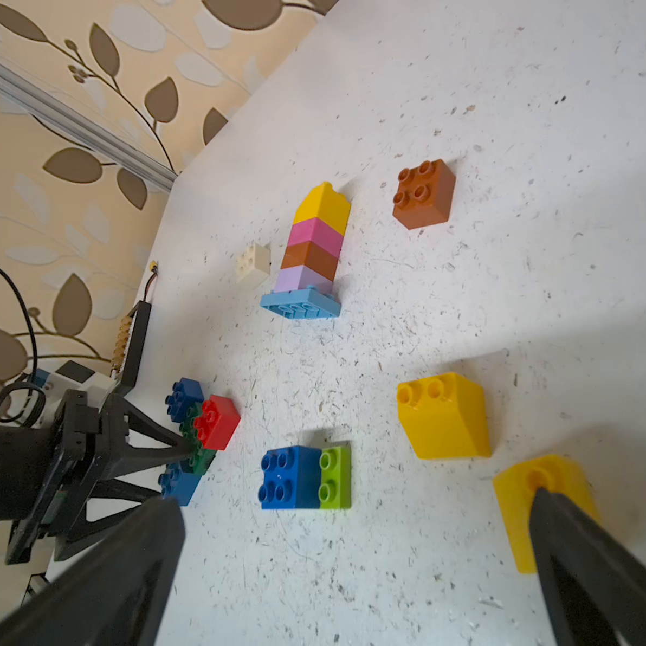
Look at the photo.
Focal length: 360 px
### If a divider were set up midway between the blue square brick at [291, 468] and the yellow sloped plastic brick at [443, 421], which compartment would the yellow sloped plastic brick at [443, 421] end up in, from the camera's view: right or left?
Right.

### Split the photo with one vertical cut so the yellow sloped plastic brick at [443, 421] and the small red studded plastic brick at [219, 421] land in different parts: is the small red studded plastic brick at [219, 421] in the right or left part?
Left.

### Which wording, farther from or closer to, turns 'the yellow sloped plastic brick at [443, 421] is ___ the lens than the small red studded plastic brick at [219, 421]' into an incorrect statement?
Farther from.

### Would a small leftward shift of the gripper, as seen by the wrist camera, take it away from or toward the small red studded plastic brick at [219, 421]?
Toward.

